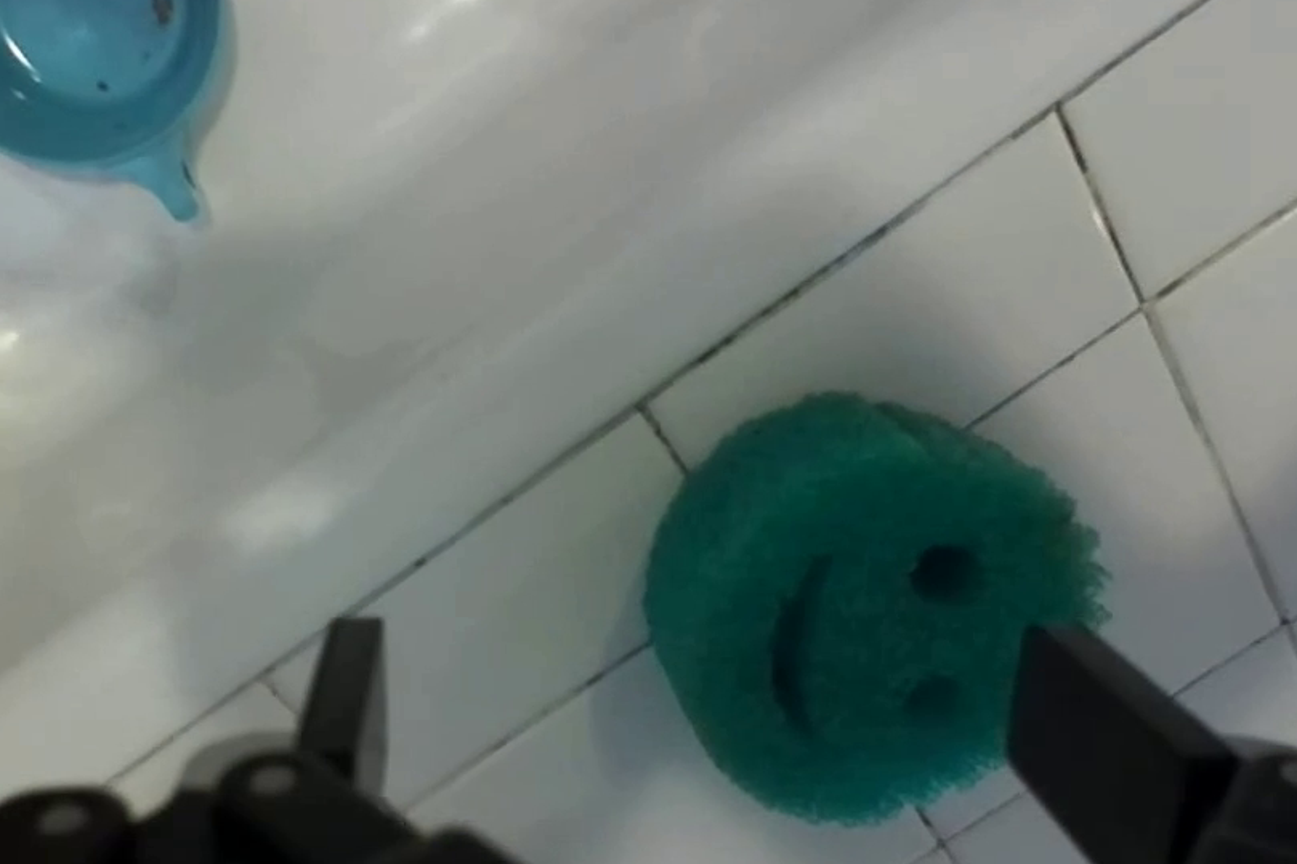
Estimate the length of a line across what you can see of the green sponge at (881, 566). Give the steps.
True size ≈ 9.3 cm
Endpoints: (731, 780), (975, 434)
Size in the image = √((975 - 731)² + (780 - 434)²) = 423 px
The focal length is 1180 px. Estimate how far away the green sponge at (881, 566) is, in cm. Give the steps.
Distance from the camera = focal length × true size / size in the image = 1180 × 9.3 / 423 = 25.9 cm
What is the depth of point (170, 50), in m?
0.40
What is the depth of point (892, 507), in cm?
24.5
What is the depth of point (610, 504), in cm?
28.3
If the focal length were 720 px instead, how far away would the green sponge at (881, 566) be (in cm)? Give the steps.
Distance from the camera = focal length × true size / size in the image = 720 × 9.3 / 423 = 15.8 cm
